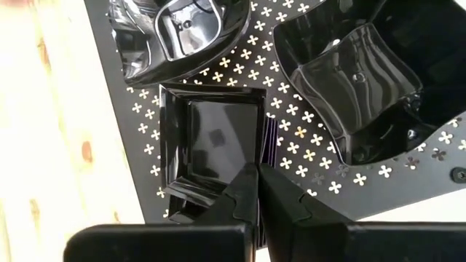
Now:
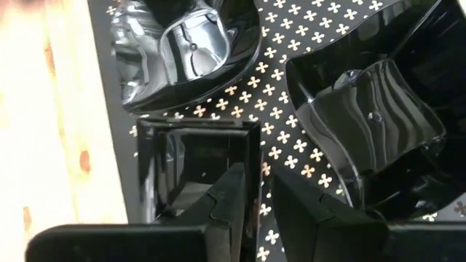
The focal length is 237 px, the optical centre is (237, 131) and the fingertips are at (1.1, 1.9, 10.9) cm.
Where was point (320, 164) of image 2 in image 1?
[312, 125]
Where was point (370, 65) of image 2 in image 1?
[351, 30]
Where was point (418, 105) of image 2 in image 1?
[397, 64]
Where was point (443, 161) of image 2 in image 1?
[421, 113]
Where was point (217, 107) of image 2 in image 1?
[213, 79]
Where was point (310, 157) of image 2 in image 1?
[302, 119]
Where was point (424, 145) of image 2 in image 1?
[405, 99]
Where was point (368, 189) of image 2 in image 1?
[355, 143]
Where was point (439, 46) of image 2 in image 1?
[412, 8]
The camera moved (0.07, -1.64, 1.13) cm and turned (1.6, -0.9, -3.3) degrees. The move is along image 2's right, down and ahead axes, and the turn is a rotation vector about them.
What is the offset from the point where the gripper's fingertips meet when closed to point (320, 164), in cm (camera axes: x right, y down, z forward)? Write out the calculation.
In image 1: (312, 125)
Lens distortion: small
With the camera's turn undone = (312, 125) rotated by (-1.6, 0.9, 3.3) degrees = (316, 136)
Disparity in y = 136 − 164 = -28 px
Pixels from centre = 136 − 131 = 5 px
Depth = (focal length × move down − pixels from centre × move ahead) ÷ disparity = (237 × (-1.64) − 5 × 1.13) ÷ (-28) = (-388.68 − 5.65) ÷ (-28) = -394.33 ÷ (-28) = 14.1 cm
Right of the camera = (x − centre x) × depth ÷ focal length = (320 − 237) × 14.1 ÷ 237 = 4.9 cm
Down from the camera = (y − centre y) × depth ÷ focal length = (164 − 131) × 14.1 ÷ 237 = 2.0 cm
Offset = (right, down, depth) − fingertips = (4.9, 2.0, 14.1) − (1.1, 1.9, 10.9) = (3.8, 0.1, 3.2) cm
Is that point where the fingertips would close? no
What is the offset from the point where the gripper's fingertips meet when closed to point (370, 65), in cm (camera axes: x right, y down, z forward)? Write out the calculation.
In image 1: (351, 30)
Lens distortion: small
With the camera's turn undone = (351, 30) rotated by (-1.6, 0.9, 3.3) degrees = (360, 44)
Disparity in y = 44 − 65 = -21 px
Pixels from centre = 44 − 131 = -87 px
Depth = (focal length × move down − pixels from centre × move ahead) ÷ disparity = (237 × (-1.64) − (-87) × 1.13) ÷ (-21) = (-388.68 − (-98.31)) ÷ (-21) = -290.37 ÷ (-21) = 13.8 cm
Right of the camera = (x − centre x) × depth ÷ focal length = (370 − 237) × 13.8 ÷ 237 = 7.7 cm
Down from the camera = (y − centre y) × depth ÷ focal length = (65 − 131) × 13.8 ÷ 237 = -3.8 cm
Offset = (right, down, depth) − fingertips = (7.7, -3.8, 13.8) − (1.1, 1.9, 10.9) = (6.6, -5.7, 2.9) cm
Is that point where the fingertips would close? no
